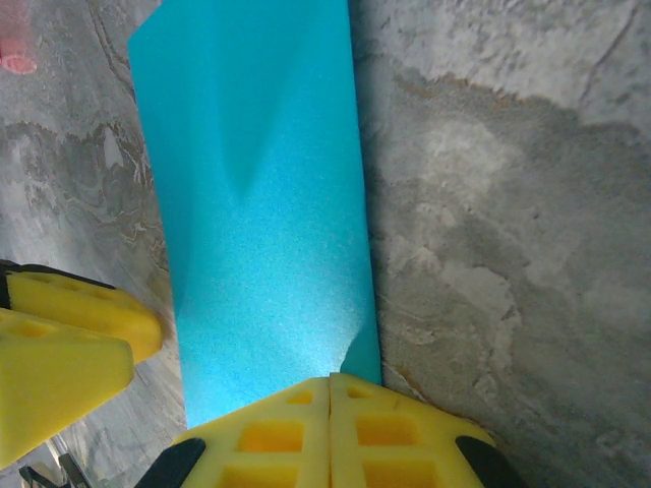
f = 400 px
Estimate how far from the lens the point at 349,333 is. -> 8.7 centimetres.
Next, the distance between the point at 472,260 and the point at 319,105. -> Around 4.2 centimetres, point to point.
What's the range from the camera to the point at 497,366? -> It's 6.6 centimetres away.
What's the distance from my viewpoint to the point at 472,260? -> That's 6.5 centimetres.
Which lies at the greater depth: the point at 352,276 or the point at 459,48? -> The point at 352,276 is the more distant one.
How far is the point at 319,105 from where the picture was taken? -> Roughly 7.9 centimetres.
